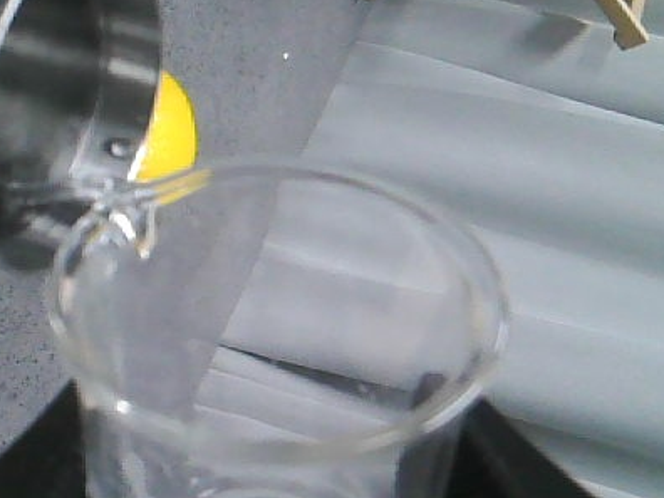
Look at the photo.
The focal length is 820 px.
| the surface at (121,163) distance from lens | 12.6 centimetres |
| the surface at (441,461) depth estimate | 10.2 centimetres |
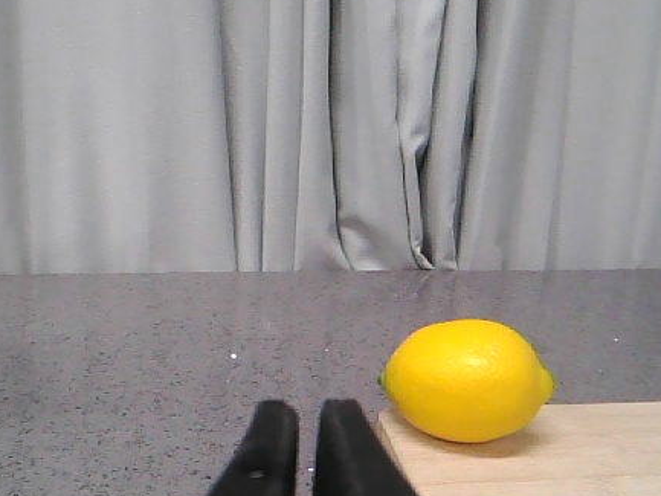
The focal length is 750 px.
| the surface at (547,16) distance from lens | 75.7 centimetres |
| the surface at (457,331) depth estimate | 41.1 centimetres |
